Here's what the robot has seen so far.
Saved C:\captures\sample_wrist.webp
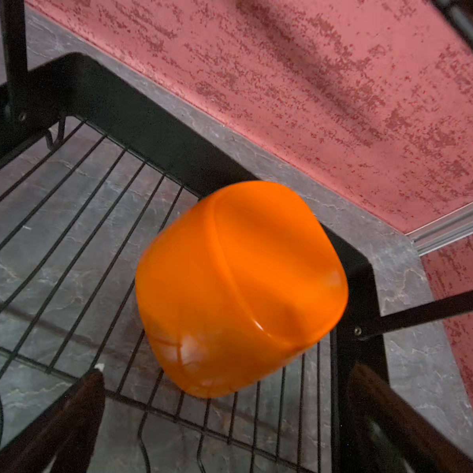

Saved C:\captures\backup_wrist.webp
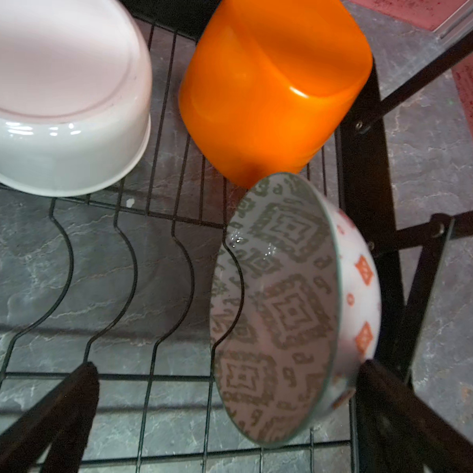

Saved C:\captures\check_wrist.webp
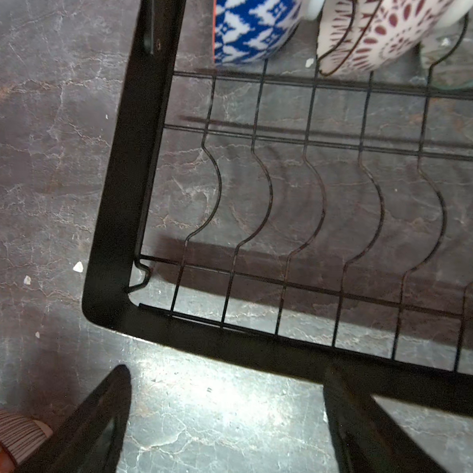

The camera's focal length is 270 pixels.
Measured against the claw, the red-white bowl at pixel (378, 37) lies right.
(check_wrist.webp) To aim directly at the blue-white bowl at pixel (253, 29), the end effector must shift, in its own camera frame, up.
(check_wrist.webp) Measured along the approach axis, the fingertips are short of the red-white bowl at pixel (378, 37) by 0.09 m.
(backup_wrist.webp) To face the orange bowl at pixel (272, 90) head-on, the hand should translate 0.03 m to the right and 0.09 m up.
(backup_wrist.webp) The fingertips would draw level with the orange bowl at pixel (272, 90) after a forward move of 0.09 m.
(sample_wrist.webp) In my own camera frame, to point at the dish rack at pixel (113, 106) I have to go up.
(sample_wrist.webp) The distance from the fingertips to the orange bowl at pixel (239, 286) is 0.03 m.
